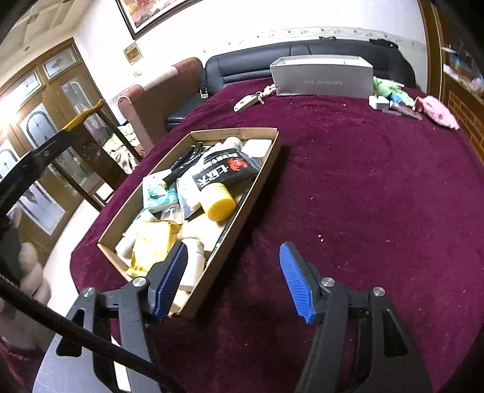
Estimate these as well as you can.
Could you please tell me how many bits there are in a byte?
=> Eight bits.
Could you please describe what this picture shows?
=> A gripper with blue-tipped fingers is held over a table with a dark maroon cloth, on which there are an open box of assorted packets and containers, a grey box and some smaller items, with a dark sofa behind.
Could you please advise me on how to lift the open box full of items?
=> Keep it level, supporting both sides.
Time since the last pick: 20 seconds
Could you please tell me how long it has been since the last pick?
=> It has been 20 seconds since the last pick.
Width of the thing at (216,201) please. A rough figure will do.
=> 4 centimetres
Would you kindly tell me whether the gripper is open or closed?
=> It is open.
